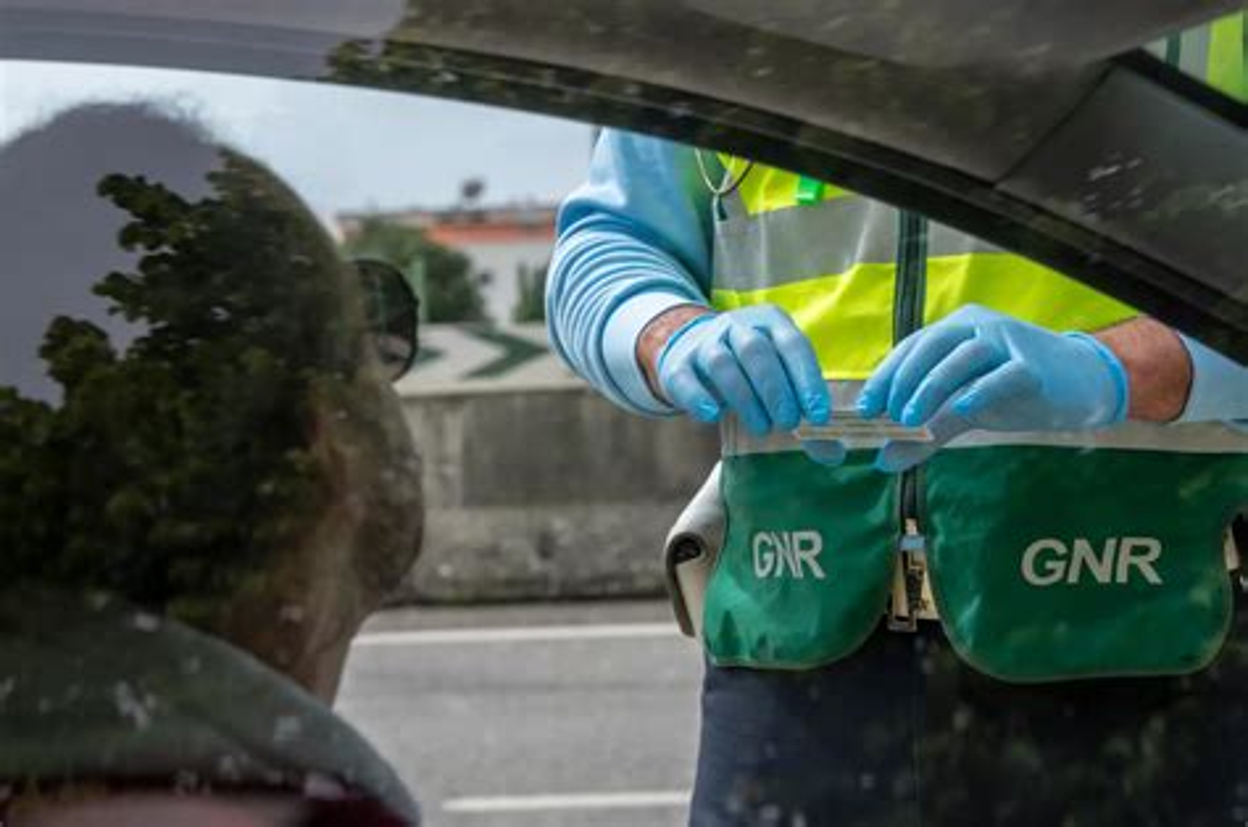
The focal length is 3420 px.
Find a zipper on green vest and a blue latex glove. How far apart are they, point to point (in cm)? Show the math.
Zipper on green vest: at (909, 480), depth ~ 233.5 cm
Blue latex glove: at (991, 383), depth ~ 212.3 cm
Gap in the image plane ~ 7.3 cm
Depth gap = 233.5 - 212.3 = 21.2 cm
Distance = sqrt(gap in the image plane**2 + depth gap**2) = sqrt(7.3**2 + 21.2**2) = 22.4 cm
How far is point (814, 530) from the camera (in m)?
2.37
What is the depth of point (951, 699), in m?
2.36
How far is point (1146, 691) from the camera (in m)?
2.35
